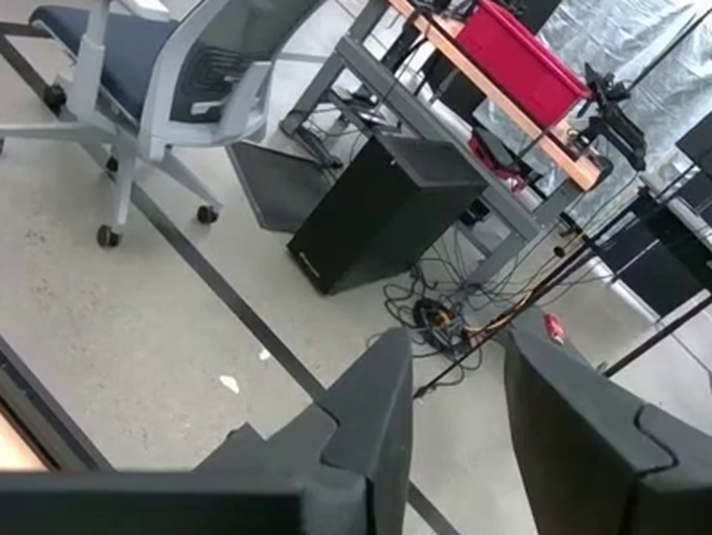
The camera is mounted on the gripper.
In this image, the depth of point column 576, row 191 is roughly 7.2 feet.
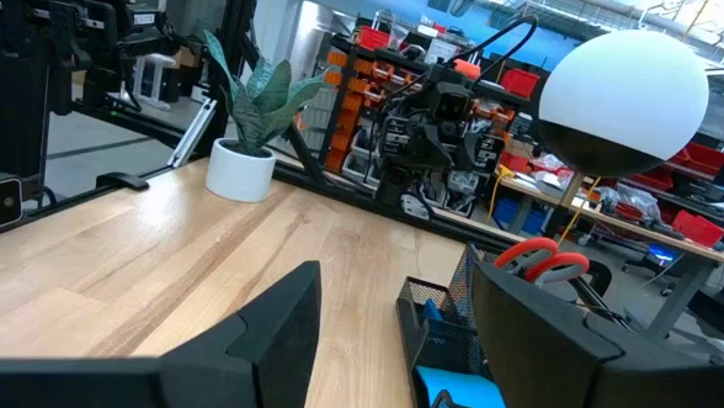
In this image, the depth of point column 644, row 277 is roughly 12.9 feet.
